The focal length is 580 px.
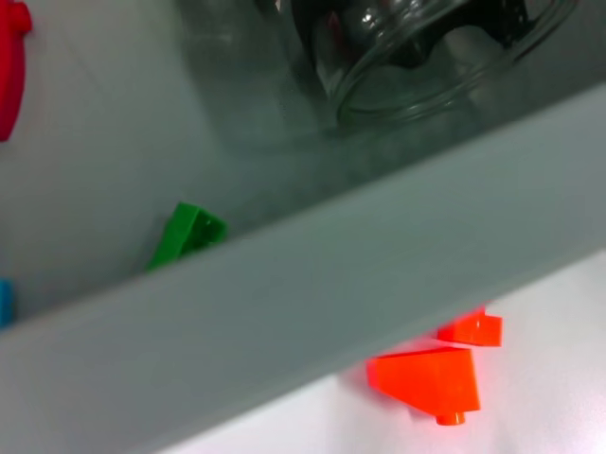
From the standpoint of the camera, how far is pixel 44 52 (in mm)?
195

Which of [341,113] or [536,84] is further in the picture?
[536,84]

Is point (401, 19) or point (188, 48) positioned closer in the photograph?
point (401, 19)

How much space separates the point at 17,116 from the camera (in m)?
0.190

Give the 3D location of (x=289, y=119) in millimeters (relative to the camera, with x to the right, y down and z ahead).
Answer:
(-3, -38, 198)

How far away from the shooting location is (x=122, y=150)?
0.192 meters

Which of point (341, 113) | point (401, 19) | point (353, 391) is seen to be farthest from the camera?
point (353, 391)

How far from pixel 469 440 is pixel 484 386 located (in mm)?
18

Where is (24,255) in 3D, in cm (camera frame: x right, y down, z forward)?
(-8.6, 0.8, 18.4)

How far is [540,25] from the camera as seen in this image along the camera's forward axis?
7.06 inches

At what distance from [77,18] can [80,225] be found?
72 millimetres

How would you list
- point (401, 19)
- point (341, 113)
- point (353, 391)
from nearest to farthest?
1. point (401, 19)
2. point (341, 113)
3. point (353, 391)

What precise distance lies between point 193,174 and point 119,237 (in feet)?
0.103

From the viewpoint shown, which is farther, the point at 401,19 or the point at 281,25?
the point at 281,25

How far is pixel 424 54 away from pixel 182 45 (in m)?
0.083

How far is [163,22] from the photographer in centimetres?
20.0

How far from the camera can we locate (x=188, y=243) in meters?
0.170

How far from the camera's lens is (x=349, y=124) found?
0.198 metres

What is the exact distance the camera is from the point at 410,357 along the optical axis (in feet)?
0.595

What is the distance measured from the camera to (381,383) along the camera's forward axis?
180mm

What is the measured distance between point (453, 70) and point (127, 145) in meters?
0.114

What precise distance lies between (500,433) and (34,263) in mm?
160

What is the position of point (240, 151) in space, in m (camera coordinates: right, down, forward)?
(-0.019, -0.027, 0.195)
